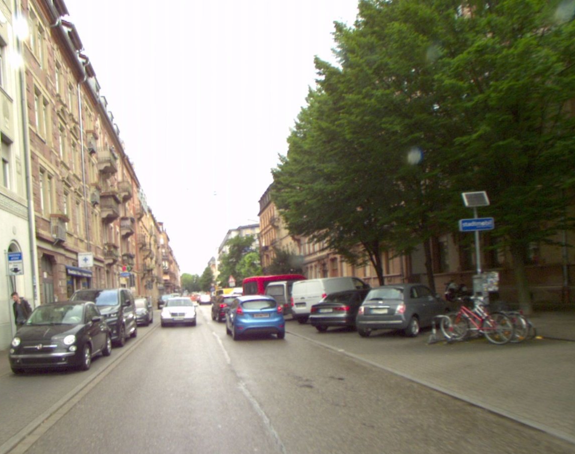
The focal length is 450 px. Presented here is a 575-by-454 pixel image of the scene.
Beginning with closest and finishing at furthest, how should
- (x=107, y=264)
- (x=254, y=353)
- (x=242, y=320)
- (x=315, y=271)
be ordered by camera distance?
(x=254, y=353)
(x=242, y=320)
(x=107, y=264)
(x=315, y=271)

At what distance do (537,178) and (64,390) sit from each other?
15.3 meters

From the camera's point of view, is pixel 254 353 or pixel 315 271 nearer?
pixel 254 353

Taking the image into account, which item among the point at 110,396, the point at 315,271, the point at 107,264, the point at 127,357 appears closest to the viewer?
the point at 110,396

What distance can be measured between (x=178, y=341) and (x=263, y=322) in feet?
11.1

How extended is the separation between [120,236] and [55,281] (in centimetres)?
2097

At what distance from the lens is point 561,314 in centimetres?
1687

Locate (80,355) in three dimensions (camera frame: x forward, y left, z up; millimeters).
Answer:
(8228, 4178, -2526)

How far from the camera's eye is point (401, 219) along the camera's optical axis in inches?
679

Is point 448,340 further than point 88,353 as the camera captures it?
Yes

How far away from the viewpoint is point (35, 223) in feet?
54.1

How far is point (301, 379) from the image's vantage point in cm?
855

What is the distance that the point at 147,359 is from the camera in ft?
36.3

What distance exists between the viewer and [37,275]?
1611 cm

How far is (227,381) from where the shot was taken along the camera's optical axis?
8292 mm

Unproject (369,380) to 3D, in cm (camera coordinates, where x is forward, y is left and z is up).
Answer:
(842, -138, -279)

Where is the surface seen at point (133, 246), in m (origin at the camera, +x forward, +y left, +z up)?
(47.44, 17.06, -1.90)

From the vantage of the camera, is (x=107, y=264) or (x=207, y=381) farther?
(x=107, y=264)

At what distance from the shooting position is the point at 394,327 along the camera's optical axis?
13029 millimetres

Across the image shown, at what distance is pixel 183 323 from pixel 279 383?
1390 cm

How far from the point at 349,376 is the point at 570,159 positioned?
35.7 feet

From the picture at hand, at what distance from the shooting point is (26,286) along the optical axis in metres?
15.2

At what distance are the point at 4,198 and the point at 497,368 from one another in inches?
578
